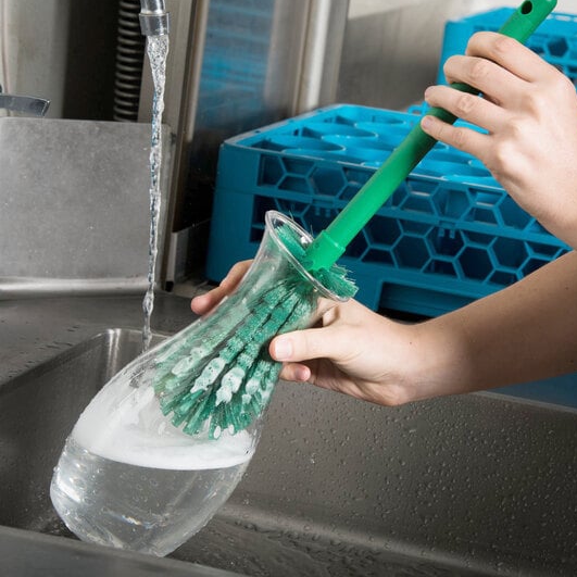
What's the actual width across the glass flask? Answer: Best guess: 4.1 inches.
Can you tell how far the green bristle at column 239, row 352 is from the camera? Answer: About 45.2 inches.
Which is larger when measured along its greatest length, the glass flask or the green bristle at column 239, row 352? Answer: That's the glass flask.
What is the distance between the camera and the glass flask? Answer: Somewhere near 45.2 inches.
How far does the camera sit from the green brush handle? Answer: Depth: 45.6 inches.
